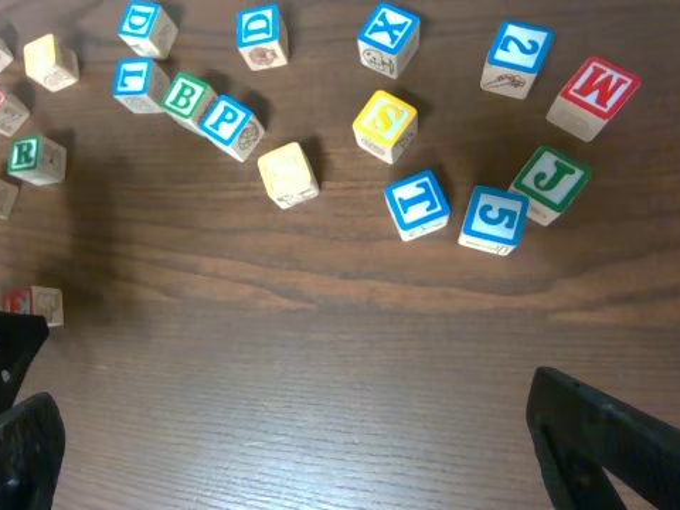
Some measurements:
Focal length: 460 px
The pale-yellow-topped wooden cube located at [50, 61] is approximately 4.1 cm in width.
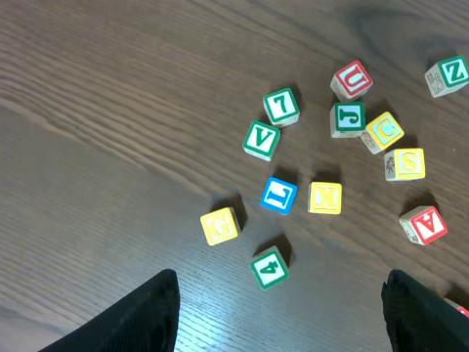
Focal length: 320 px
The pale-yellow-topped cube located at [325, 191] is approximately 3.2 cm in width.
